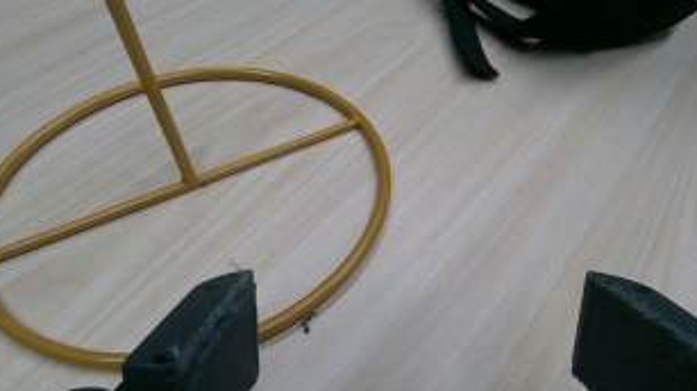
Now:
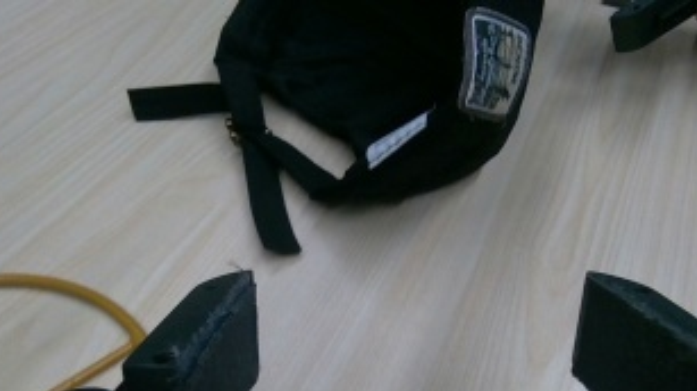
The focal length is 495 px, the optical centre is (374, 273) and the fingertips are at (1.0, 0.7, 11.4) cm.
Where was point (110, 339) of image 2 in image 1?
[330, 119]
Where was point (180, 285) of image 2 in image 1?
[389, 91]
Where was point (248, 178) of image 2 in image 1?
[449, 20]
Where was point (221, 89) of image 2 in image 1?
out of view
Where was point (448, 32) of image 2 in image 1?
out of view
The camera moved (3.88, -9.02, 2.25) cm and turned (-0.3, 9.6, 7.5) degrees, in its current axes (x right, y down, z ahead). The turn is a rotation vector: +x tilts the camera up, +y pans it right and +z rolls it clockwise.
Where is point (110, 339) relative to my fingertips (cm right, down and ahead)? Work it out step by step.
In image 1: (330, 119)
Lens distortion: small
Without the rotation = (330, 119) rotated by (0.3, -9.6, -7.5) degrees = (223, 124)
Disparity in y = 124 - 339 = -215 px
Pixels from centre = 124 - 273 = -149 px
Depth = (focal length * move down - pixels from centre * move ahead) / disparity = (495 * (-9.02) - (-149) * 2.25) / (-215) = (-4464.9 - (-335.25)) / (-215) = -4129.65 / (-215) = 19.2 cm
Right of the camera ≈ -10.4 cm
Down from the camera ≈ 2.6 cm
Offset = (right, down, depth) - fingertips = (-10.4, 2.6, 19.2) - (1.0, 0.7, 11.4) = (-11.4, 1.9, 7.8) cm
Between the fingers? no
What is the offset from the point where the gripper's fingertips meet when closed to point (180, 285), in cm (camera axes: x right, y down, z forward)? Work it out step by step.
In image 1: (389, 91)
Lens distortion: small
Without the rotation = (389, 91) rotated by (0.3, -9.6, -7.5) degrees = (281, 91)
Disparity in y = 91 - 285 = -194 px
Pixels from centre = 91 - 273 = -182 px
Depth = (focal length * move down - pixels from centre * move ahead) / disparity = (495 * (-9.02) - (-182) * 2.25) / (-194) = (-4464.9 - (-409.5)) / (-194) = -4055.4 / (-194) = 20.9 cm
Right of the camera = (x - centre x) * depth / focal length = (180 - 374) * 20.9 / 495 = -8.2 cm
Down from the camera = (y - centre y) * depth / focal length = (285 - 273) * 20.9 / 495 = 0.5 cm
Offset = (right, down, depth) - fingertips = (-8.2, 0.5, 20.9) - (1.0, 0.7, 11.4) = (-9.2, -0.2, 9.5) cm
Between the fingers? no
